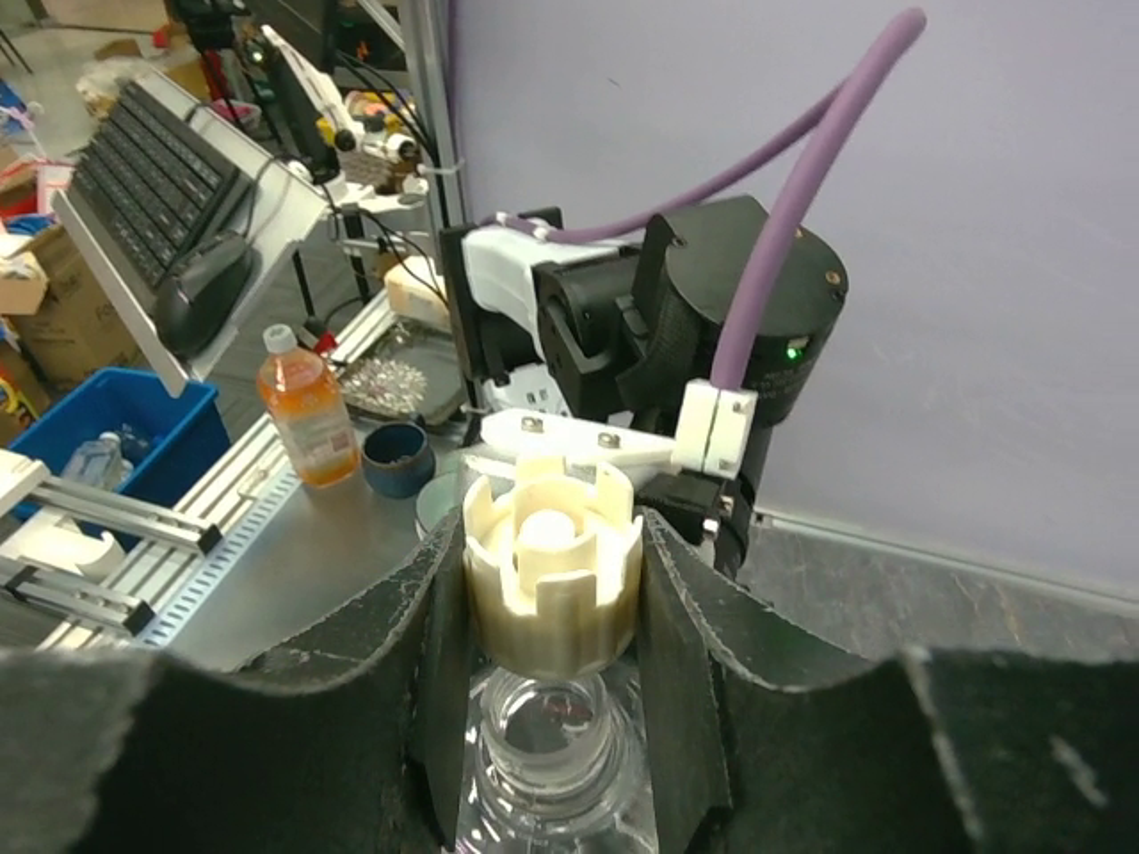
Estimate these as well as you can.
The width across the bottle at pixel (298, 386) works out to 8 centimeters.
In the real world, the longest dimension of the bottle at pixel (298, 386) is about 20 centimeters.
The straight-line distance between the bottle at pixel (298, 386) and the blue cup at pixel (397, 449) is 15 centimeters.
